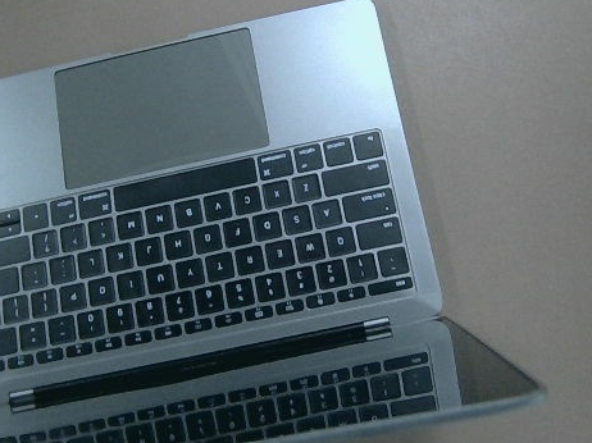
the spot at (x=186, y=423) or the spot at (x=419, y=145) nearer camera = The spot at (x=186, y=423)
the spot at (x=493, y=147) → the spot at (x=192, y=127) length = 19 cm
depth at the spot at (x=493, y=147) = 37 cm
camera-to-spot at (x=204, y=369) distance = 36 cm
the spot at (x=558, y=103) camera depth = 37 cm
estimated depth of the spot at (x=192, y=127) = 39 cm
